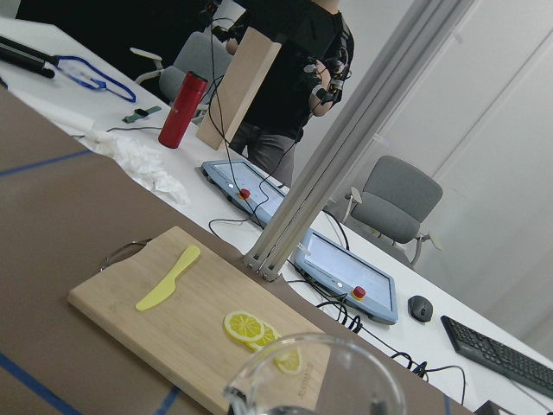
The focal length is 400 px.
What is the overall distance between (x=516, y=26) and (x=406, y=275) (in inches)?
64.25

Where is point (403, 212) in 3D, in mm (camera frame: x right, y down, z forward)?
(745, 36, 2358)

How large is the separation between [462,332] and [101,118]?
1.195 metres

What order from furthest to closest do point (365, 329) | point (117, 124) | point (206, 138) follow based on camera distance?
1. point (206, 138)
2. point (117, 124)
3. point (365, 329)

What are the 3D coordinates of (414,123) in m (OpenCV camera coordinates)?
(0.815, -0.495, 2.382)

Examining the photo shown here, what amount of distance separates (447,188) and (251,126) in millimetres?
1434

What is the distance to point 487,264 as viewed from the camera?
2.551 meters

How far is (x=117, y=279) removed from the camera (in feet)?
1.714

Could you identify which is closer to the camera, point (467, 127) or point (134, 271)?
point (134, 271)

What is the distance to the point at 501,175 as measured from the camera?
7.723 feet

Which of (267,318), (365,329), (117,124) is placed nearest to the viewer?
(267,318)

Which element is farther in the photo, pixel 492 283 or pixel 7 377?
pixel 492 283

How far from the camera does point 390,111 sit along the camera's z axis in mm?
572

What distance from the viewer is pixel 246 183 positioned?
1193mm

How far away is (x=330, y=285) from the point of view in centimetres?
96.7

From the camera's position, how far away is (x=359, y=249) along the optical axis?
1290 mm

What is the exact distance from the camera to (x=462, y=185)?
2431mm

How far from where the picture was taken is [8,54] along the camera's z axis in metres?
1.065

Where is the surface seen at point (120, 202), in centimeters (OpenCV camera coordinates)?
(-27.0, -0.6, 68.6)

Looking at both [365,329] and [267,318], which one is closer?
[267,318]

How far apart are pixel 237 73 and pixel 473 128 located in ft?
5.374

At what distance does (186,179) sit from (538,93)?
206.3 cm

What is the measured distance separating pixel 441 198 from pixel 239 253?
2.068 meters
